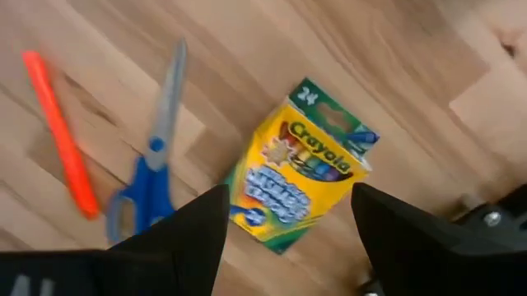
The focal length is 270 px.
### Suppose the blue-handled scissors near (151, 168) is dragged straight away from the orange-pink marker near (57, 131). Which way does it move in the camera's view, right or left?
right

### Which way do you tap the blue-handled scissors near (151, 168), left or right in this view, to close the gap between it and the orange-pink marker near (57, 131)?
left

